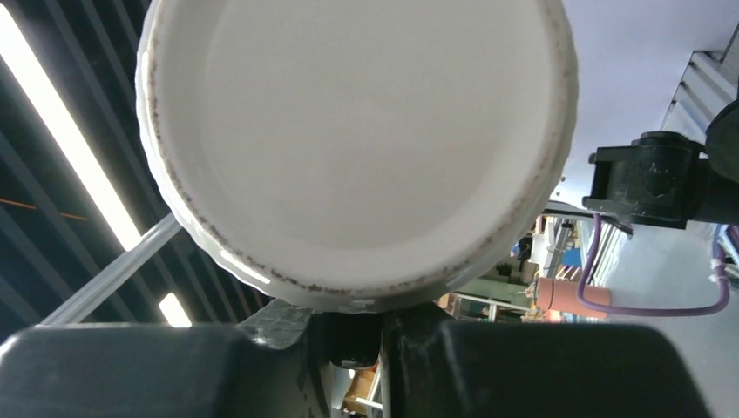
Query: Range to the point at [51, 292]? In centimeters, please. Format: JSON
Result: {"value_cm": 253.2}
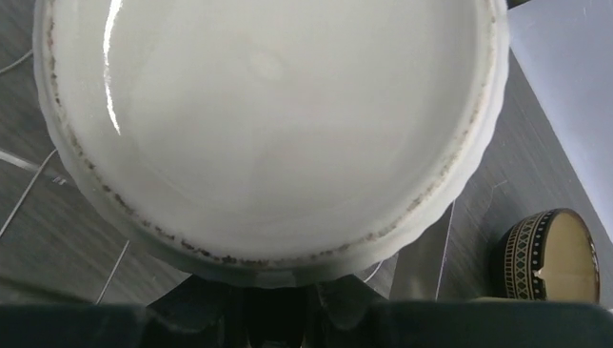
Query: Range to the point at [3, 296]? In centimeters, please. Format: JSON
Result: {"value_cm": 16.0}
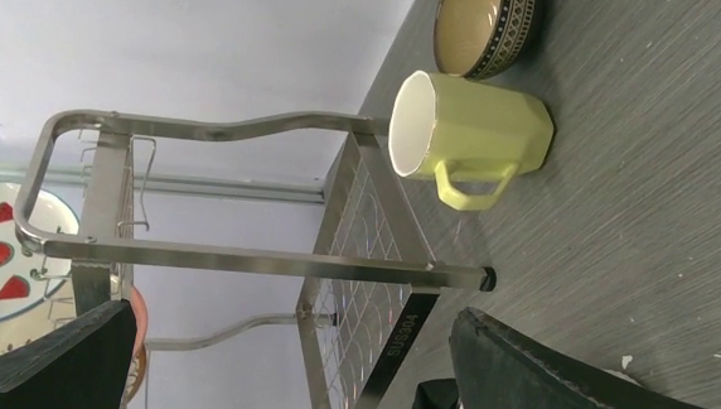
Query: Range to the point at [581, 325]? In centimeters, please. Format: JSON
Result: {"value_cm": 40.5}
